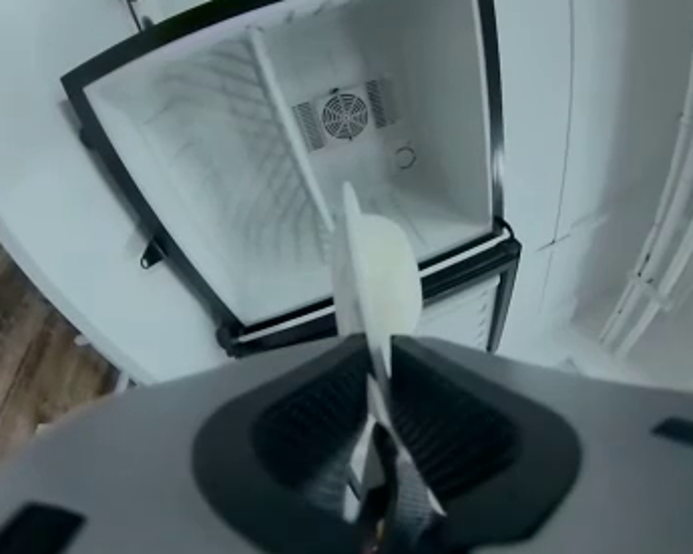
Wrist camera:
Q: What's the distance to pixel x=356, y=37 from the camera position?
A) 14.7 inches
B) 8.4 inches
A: A
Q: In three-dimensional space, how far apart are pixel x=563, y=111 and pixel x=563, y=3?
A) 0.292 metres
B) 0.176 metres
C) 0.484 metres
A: C
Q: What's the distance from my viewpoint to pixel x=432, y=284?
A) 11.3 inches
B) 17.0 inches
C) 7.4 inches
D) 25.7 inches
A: B
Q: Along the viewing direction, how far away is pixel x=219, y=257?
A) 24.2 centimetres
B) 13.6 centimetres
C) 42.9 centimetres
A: C
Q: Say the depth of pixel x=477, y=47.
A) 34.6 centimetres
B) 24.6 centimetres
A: B
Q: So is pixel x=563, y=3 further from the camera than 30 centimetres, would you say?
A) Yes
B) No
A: A
